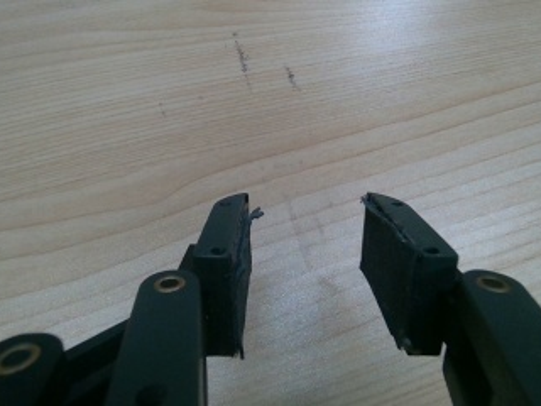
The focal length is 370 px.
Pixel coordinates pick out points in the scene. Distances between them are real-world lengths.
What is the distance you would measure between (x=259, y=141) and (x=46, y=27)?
0.457ft

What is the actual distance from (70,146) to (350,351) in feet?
0.47

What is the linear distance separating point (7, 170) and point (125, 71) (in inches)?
2.78

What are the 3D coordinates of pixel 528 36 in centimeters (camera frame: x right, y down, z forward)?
(13.5, -8.8, 19.1)

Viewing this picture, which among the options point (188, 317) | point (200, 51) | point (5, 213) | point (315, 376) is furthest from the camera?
point (200, 51)

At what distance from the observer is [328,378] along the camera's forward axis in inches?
4.71

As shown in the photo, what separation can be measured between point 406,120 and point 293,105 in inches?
2.06

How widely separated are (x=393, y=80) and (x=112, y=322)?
0.16 m

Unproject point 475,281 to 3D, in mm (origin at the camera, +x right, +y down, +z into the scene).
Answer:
(38, 15, 69)

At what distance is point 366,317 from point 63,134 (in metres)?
0.15

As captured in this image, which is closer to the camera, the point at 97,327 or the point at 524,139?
the point at 97,327

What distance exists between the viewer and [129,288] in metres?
0.13

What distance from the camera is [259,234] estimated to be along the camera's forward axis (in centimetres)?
14.2

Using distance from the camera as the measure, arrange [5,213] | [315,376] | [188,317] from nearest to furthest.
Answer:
[188,317] < [315,376] < [5,213]

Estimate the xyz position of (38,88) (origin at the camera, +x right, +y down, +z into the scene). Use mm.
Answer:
(-114, -56, 176)

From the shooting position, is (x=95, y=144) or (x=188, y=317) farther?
(x=95, y=144)

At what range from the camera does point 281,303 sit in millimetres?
131

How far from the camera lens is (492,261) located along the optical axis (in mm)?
137

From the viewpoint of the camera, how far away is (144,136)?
0.16m

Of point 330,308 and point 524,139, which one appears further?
point 524,139

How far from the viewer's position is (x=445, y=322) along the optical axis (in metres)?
0.07

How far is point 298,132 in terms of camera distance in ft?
0.54

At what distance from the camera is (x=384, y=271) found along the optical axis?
3.47 inches
